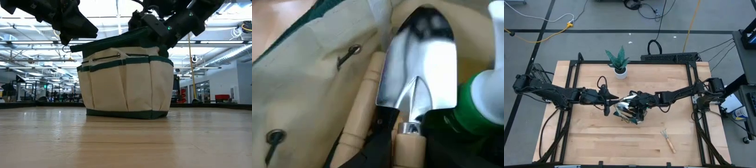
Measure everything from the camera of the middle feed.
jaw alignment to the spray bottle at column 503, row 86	right by 4.2 cm, up by 3.4 cm
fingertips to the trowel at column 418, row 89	right by 0.6 cm, up by 2.8 cm, forward by 0.4 cm
